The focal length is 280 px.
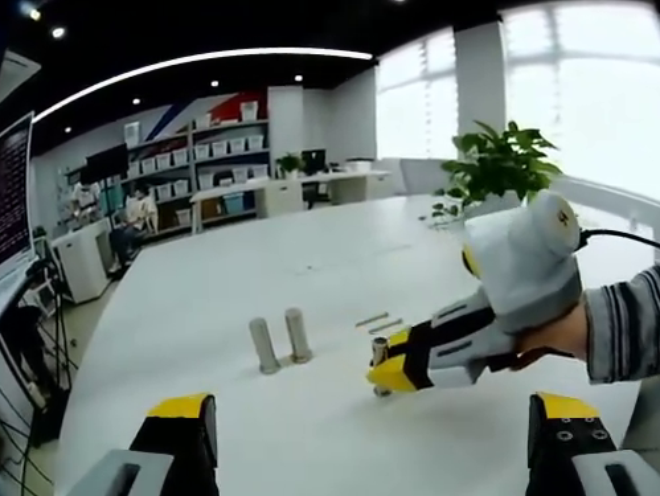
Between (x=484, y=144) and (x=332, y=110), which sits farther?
(x=332, y=110)

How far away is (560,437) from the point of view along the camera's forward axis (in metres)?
0.049

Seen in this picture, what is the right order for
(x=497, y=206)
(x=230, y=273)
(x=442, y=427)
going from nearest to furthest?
(x=442, y=427) < (x=230, y=273) < (x=497, y=206)

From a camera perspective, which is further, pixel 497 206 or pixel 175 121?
pixel 175 121

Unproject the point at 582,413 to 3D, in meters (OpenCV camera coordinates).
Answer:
(0.087, 0.056, 0.054)

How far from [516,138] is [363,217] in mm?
611

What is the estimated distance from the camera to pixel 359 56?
3640 millimetres

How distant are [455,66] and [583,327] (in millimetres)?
3440

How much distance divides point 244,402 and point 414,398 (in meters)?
0.177

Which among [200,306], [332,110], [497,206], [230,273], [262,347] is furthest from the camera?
[332,110]

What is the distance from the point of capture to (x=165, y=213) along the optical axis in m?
4.296

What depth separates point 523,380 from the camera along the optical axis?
226mm

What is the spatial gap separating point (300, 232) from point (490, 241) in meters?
0.756

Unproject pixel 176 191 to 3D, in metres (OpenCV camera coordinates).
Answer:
(-2.668, -1.027, 4.286)

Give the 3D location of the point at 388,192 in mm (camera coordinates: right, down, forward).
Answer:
(716, -705, 3428)

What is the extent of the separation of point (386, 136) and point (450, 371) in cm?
436.2

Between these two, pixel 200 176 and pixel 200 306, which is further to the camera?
pixel 200 176

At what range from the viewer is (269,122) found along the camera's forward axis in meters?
4.761

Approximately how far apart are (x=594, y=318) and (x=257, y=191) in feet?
11.194

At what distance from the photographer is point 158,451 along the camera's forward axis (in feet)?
0.180

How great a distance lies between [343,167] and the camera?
3832 mm

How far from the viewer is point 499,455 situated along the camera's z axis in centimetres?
15.4

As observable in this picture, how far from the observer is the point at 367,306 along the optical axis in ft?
1.382
